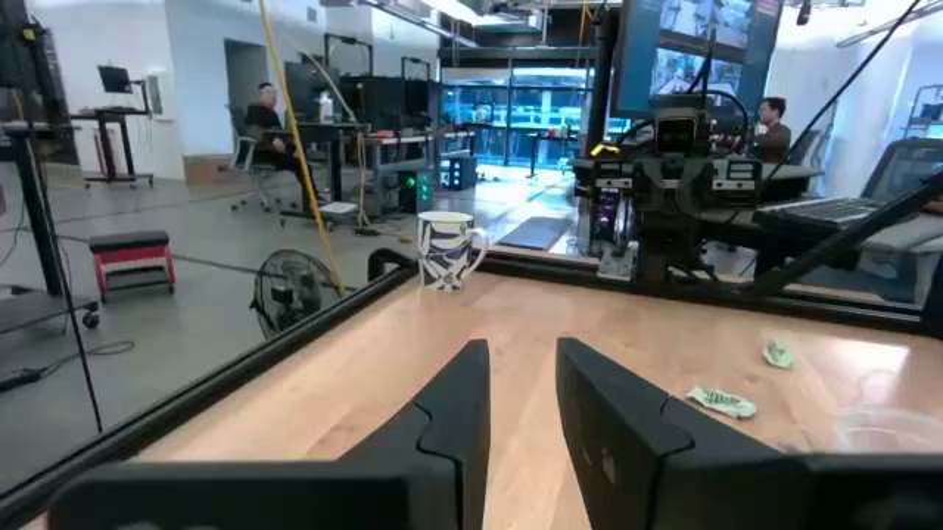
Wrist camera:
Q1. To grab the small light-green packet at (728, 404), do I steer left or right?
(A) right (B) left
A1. A

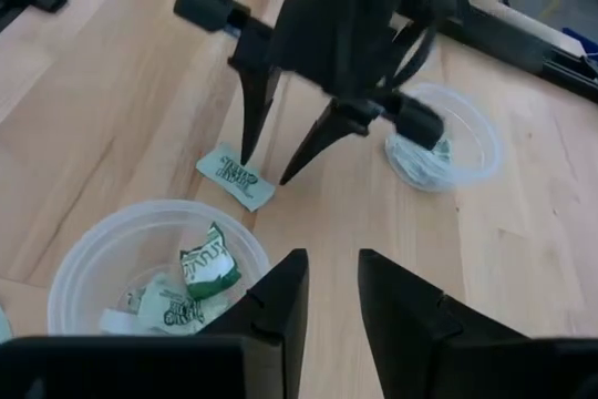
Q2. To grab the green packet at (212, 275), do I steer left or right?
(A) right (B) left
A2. B

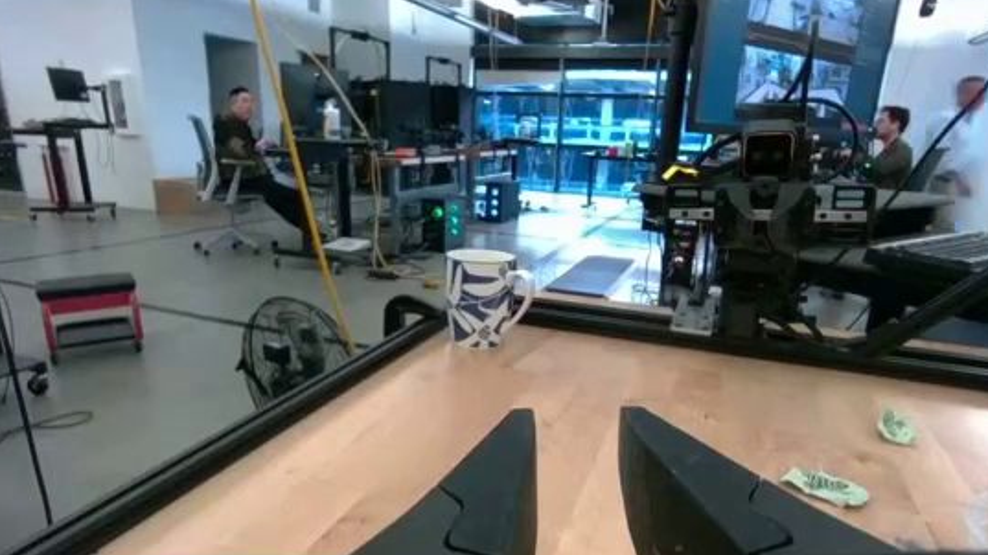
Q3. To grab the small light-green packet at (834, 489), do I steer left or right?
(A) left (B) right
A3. B

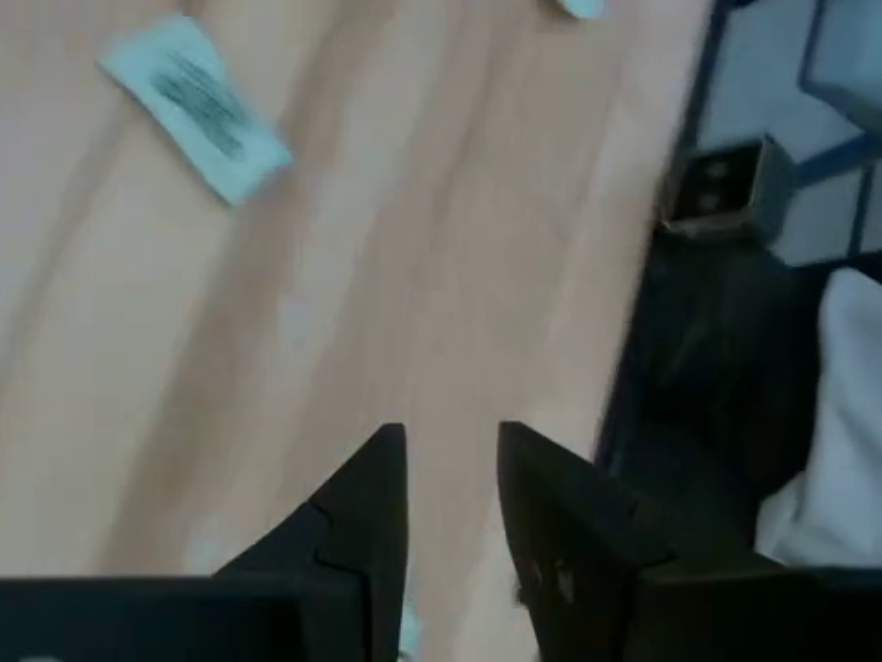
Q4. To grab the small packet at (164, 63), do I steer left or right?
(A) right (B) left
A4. B

